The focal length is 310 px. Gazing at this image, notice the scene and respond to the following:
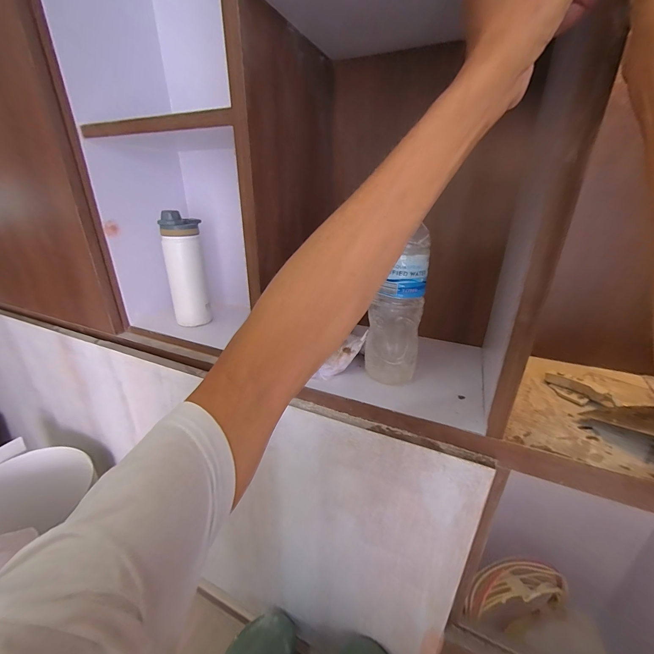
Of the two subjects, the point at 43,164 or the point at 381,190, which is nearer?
the point at 381,190

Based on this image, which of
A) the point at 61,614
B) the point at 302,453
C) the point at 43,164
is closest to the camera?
the point at 61,614

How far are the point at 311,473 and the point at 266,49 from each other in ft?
1.885

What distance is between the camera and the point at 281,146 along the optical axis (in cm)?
42.4

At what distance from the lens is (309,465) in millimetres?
488

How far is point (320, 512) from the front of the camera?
52.3 cm

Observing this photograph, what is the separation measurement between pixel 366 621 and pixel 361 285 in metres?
0.714

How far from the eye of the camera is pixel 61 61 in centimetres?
49.9

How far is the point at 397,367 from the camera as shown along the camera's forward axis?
0.439 meters

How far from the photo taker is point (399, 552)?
0.476m

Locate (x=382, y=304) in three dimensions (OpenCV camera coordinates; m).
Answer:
(0.075, -0.030, 0.415)

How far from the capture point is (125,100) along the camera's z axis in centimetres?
64.1

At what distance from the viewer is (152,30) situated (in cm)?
66.1

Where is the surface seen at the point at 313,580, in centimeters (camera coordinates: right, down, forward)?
(-2.7, 50.1, 60.9)

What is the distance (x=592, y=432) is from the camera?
369 mm

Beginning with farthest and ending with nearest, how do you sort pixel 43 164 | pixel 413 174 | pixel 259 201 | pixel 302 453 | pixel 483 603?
pixel 43 164, pixel 483 603, pixel 302 453, pixel 259 201, pixel 413 174

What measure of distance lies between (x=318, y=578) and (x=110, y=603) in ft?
1.828

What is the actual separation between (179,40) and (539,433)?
0.933 metres

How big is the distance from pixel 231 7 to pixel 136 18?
52.2cm

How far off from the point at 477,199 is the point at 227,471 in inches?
20.82

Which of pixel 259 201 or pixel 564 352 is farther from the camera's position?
pixel 564 352

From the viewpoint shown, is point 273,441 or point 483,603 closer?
point 273,441

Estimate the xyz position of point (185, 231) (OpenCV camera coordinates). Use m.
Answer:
(-0.274, -0.186, 0.596)
